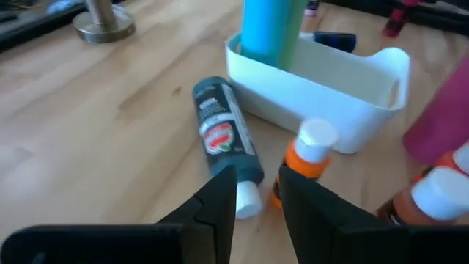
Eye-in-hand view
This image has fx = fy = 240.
If a person described the orange bottle at (306, 155) as being to the left of the white cap at (440, 191) here, did they make an error? Answer: no
What sign is the orange bottle at (306, 155)'s horizontal offset from centre if rightward counts as positive, positive or negative? Answer: positive
